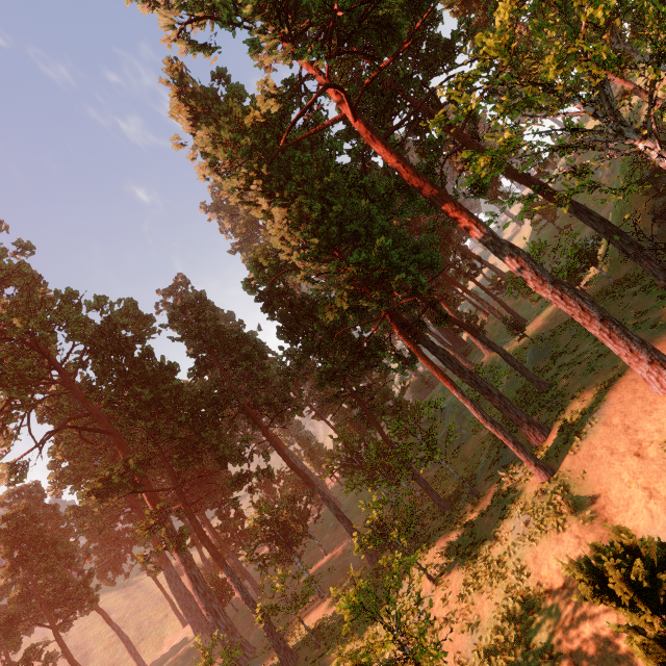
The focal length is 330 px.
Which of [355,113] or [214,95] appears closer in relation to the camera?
[355,113]

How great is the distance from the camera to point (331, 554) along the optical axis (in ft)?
115

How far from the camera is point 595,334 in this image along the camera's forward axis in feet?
48.5

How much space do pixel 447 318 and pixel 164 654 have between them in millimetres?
57546

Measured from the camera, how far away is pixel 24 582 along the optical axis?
112 feet

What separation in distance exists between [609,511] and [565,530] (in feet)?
5.74

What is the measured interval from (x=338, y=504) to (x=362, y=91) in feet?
145

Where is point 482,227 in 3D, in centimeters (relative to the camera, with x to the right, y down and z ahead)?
(721, -510, 1608)

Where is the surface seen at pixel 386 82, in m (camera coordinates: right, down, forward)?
(4.18, -19.54, 26.00)

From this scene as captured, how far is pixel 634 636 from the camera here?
15.3ft

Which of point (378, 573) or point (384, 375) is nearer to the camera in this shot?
point (378, 573)

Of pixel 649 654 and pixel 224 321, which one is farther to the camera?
pixel 224 321

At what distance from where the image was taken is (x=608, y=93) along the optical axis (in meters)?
14.3

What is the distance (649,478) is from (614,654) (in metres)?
5.76

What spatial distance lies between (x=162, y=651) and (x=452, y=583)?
5238 centimetres

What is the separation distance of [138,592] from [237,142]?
8563 centimetres

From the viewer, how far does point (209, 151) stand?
22.7 meters

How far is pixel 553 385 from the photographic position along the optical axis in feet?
74.1

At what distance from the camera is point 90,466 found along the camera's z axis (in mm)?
41375

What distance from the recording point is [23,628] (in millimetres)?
33500

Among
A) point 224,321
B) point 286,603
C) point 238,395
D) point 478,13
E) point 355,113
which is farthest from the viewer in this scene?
point 224,321

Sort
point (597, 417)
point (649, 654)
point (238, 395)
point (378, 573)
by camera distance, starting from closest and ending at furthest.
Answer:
1. point (649, 654)
2. point (597, 417)
3. point (378, 573)
4. point (238, 395)

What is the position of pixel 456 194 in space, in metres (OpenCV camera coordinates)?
(8.90, -10.03, 24.03)
